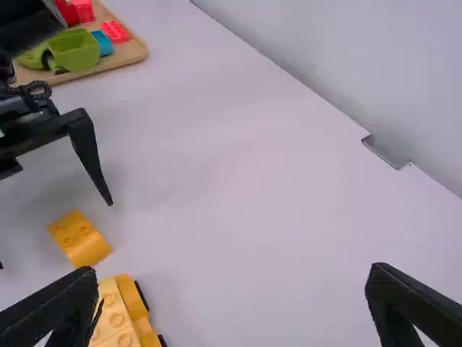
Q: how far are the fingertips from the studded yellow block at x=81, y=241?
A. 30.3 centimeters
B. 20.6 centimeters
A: B
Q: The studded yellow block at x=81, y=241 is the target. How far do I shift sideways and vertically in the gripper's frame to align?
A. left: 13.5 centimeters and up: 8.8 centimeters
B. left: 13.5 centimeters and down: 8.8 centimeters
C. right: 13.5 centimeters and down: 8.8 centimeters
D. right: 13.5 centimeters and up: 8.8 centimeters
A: B
